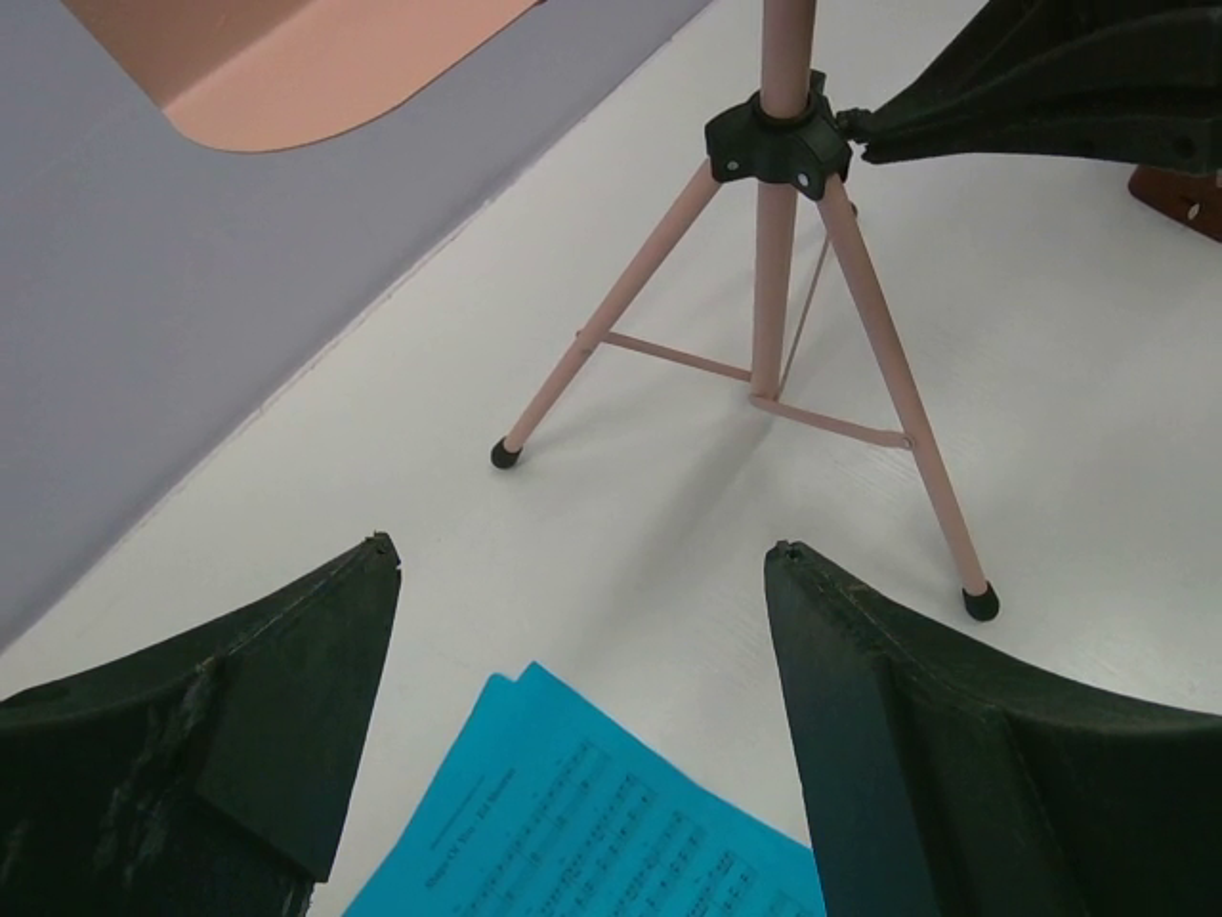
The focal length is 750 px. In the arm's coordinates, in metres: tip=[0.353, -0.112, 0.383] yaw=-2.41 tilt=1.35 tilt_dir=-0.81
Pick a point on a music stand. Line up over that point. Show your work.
Music stand: at (783, 142)
Spot straight below the gripper: (700, 759)
Offset right in the picture ≈ 0.064 m
Offset up in the picture ≈ 0.212 m
Picture right, in the arm's axes = (cos(yaw), sin(yaw)) = (cos(-2.41), sin(-2.41)) = (-0.744, -0.668)
Picture up, in the arm's axes = (-sin(yaw), cos(yaw)) = (0.668, -0.744)
Move = offset right × picture right + offset up × picture up = 0.064 × (-0.744, -0.668) + 0.212 × (0.668, -0.744) = (0.094, -0.200) m
Goal = tip + move = (0.353, -0.112) + (0.094, -0.200) = (0.447, -0.312) m
Distance to move = √(0.094² + (-0.200)²) = 0.221 m
Lined up to begin with (within 0.02 m)? 0.221 ≥ 0.02, so no
